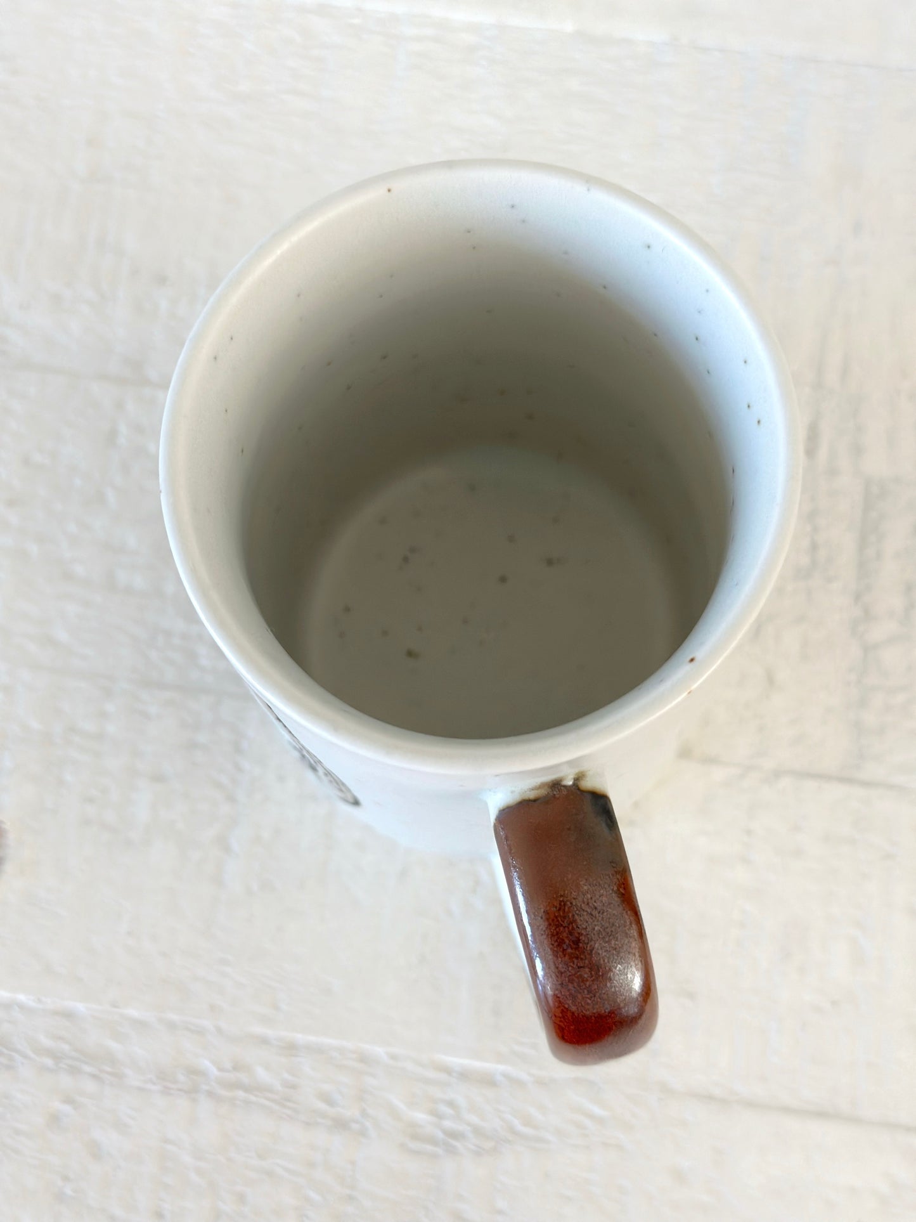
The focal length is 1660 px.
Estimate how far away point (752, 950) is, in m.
0.275
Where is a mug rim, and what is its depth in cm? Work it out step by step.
Location: (471, 751)
Opposite edges: (164, 516), (784, 545)
Span in pixels = √((784 - 164)² + (545 - 516)²) = 621 px
Actual span ≈ 7.5 cm
Distance from the camera = focal length × actual span / span in pixels = 1660 × 7.5 / 621 = 20.0 cm
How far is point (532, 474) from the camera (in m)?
0.286
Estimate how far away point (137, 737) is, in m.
0.286
